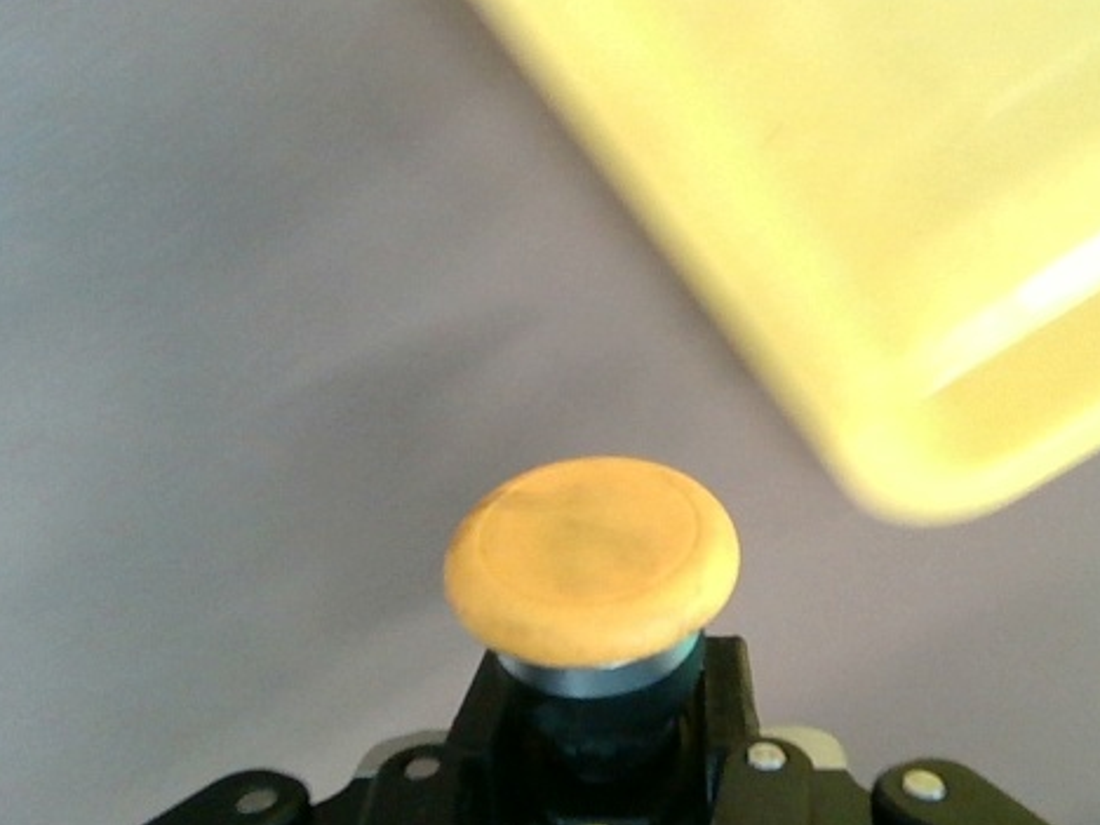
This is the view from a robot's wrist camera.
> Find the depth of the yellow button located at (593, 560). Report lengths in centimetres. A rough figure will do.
~12 cm
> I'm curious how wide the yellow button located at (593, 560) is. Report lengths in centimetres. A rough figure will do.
~4 cm
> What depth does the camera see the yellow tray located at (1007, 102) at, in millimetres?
~215 mm
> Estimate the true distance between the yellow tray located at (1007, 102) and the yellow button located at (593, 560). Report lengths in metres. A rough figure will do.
~0.16 m
